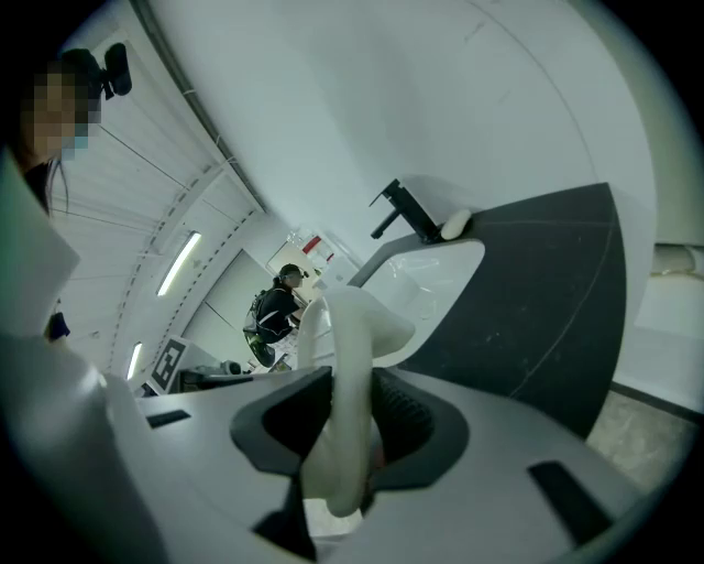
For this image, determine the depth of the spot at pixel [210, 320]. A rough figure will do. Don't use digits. Three thousand three hundred three millimetres
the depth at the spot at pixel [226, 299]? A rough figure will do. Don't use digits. Three thousand three hundred thirty-eight millimetres
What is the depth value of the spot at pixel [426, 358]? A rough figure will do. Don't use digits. One hundred seventy-six millimetres
